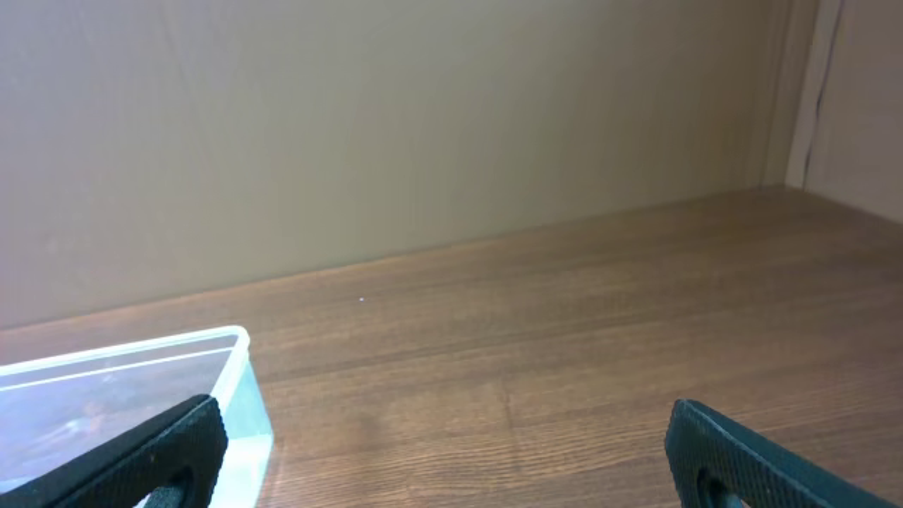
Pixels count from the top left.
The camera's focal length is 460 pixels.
How far in the gripper's pointing direction does the container seen at <79, 395> lie beyond the fingertips (inches)? Answer in a sentence.
=> Depth-wise, along the approach, the container seen at <79, 395> lies in front of the fingers by 7.1 inches.
left shift needed to align gripper with the container seen at <79, 395>? (Y/N)
=> Y
